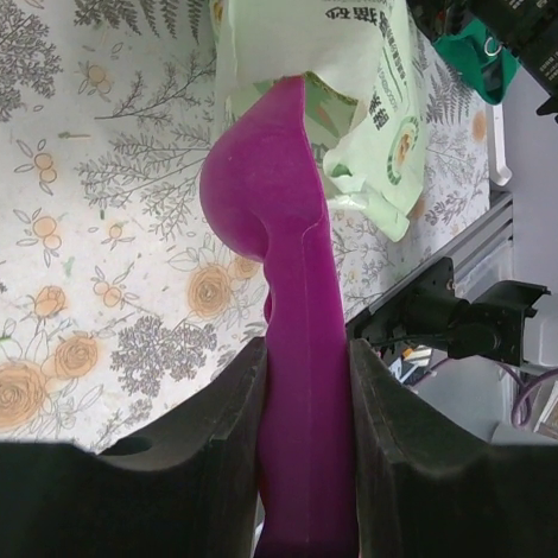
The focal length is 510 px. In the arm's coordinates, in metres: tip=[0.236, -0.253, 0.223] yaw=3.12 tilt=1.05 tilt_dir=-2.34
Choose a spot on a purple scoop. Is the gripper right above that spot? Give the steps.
Purple scoop: pixel (260, 181)
Where the gripper would land: (23, 266)
Gap right in the picture ~ 0.018 m
Gap up in the picture ~ 0.046 m
Picture right, in the arm's axes = (cos(yaw), sin(yaw)) = (cos(3.12), sin(3.12)) = (-1.000, 0.022)
Picture up, in the arm's axes = (-sin(yaw), cos(yaw)) = (-0.022, -1.000)
Move = gap right * picture right + gap up * picture up = 0.018 * (-1.000, 0.022) + 0.046 * (-0.022, -1.000) = (-0.019, -0.046) m
New position = tip + move = (0.236, -0.253) + (-0.019, -0.046) = (0.217, -0.299) m
Distance to move = sqrt((-0.019)**2 + (-0.046)**2) = 0.050 m
Lined up (within 0.02 m)? 0.050 >= 0.02, so no
